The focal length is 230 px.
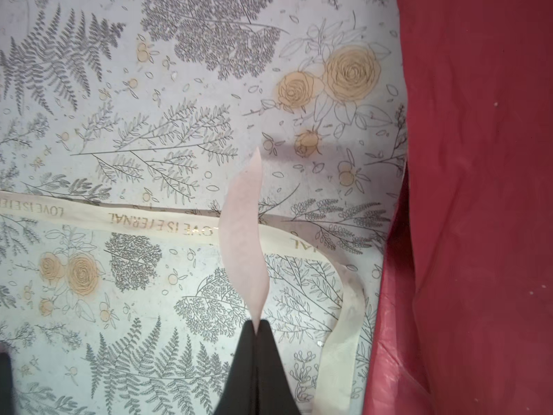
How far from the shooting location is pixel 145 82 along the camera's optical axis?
0.644ft

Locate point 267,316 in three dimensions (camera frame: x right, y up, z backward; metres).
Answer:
(-0.008, -0.081, -0.187)

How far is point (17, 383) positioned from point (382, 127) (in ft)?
1.370

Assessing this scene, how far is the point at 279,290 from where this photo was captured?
18.5 cm

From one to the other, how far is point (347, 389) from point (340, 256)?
9.3cm

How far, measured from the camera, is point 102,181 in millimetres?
205

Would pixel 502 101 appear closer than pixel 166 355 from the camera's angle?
Yes

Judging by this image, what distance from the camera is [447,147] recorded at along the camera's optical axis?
12.8cm

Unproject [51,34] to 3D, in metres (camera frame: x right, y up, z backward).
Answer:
(-0.225, 0.162, -0.210)

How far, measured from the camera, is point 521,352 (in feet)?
0.407

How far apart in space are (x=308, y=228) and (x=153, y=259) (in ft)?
0.454

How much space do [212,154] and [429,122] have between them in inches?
5.78

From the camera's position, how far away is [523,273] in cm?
13.1

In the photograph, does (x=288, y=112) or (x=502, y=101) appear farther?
(x=288, y=112)

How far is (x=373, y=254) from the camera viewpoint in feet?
0.577

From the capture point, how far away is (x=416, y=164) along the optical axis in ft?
0.404

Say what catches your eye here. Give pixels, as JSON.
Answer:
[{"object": "pale pink strip", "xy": [243, 233]}]

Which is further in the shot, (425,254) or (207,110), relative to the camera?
(207,110)
